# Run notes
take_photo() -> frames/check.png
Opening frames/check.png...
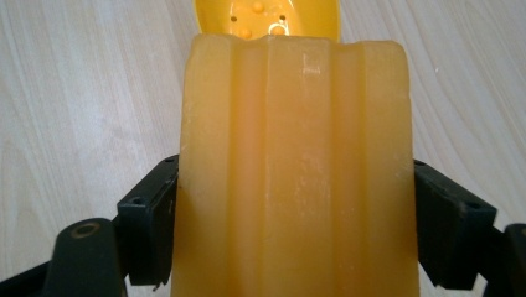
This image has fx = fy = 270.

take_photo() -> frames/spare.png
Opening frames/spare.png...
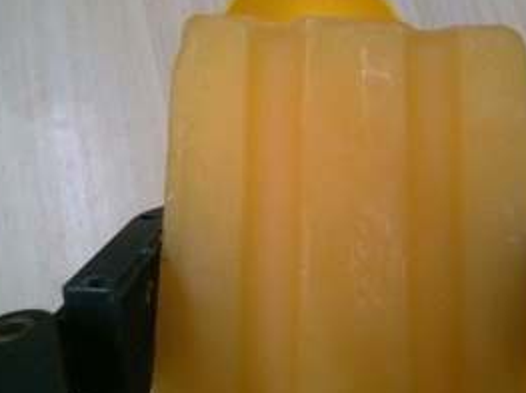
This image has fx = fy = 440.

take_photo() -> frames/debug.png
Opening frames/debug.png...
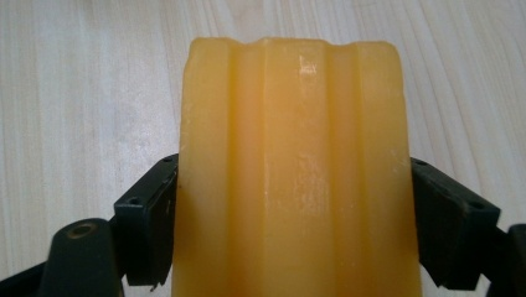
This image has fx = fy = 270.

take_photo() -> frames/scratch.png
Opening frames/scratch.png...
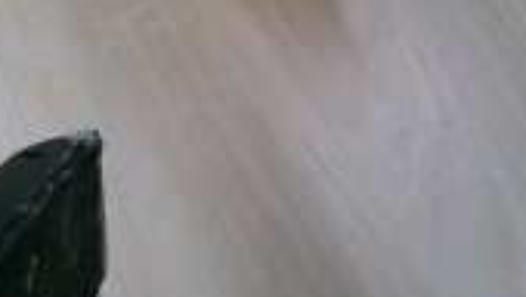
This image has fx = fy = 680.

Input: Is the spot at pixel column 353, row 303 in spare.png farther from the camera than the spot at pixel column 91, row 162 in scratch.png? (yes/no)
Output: no
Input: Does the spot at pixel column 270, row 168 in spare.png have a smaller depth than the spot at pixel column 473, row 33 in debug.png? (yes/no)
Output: yes
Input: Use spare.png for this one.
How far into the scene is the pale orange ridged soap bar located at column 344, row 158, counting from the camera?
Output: 7.3 centimetres
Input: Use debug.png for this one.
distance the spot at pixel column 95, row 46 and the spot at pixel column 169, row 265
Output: 16.6 centimetres
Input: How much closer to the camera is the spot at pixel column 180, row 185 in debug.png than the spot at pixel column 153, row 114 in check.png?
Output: 10.8 centimetres
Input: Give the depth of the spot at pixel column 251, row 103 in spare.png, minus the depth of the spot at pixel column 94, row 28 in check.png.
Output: -11.3 centimetres
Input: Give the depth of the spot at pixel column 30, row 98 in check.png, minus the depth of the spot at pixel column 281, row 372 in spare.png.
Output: 10.7 centimetres
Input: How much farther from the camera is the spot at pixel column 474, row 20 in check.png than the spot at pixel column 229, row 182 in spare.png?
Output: 14.2 centimetres
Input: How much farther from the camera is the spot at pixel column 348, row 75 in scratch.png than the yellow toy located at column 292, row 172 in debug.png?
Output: 12.8 centimetres
